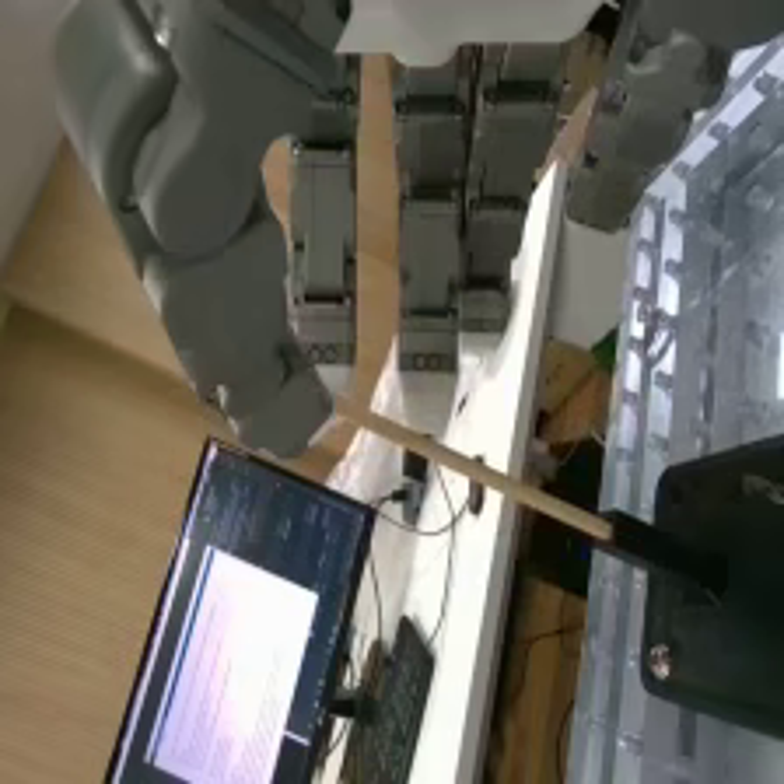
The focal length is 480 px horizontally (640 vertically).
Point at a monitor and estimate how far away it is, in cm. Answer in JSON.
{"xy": [239, 673], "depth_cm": 80.9}
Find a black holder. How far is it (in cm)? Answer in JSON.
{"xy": [712, 551], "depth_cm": 17.0}
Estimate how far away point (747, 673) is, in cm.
14.9
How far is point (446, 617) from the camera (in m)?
0.615
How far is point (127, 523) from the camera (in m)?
2.409
